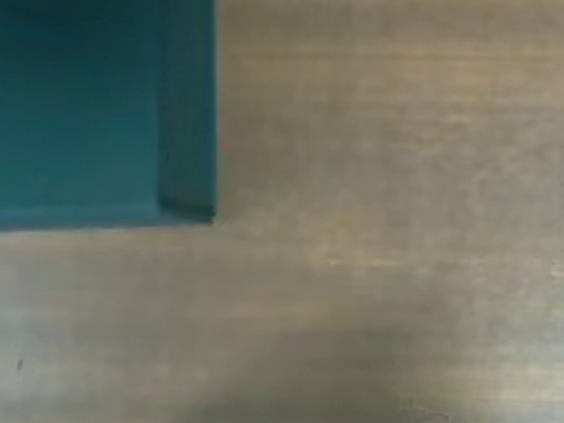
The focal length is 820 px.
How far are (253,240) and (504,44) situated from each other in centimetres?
16.6

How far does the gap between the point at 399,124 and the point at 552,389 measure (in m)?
0.15

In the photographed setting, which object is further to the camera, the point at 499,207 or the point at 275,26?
the point at 275,26

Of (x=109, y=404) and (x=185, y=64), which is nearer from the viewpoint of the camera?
(x=185, y=64)

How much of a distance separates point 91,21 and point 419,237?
188mm

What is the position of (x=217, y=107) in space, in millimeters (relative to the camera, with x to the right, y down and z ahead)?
(-33, -56, 442)

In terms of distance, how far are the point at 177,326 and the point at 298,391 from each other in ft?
0.23

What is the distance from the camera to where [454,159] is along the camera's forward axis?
41.2 centimetres

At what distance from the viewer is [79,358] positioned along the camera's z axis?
451 mm

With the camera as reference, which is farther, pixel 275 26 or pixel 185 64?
pixel 275 26

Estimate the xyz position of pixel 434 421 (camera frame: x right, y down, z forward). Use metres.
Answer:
(0.076, 0.104, 0.407)

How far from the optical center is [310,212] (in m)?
0.43

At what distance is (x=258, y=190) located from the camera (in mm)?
434

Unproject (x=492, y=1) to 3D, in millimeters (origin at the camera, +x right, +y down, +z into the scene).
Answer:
(110, -110, 412)

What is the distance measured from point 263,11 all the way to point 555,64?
0.518 feet

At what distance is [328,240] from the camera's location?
0.42 m

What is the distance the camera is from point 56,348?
45.4 cm

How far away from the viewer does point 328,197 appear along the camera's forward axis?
1.397ft

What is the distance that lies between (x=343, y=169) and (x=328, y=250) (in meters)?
0.04

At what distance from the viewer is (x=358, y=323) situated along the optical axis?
1.373ft

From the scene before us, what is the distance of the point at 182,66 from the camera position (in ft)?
1.29
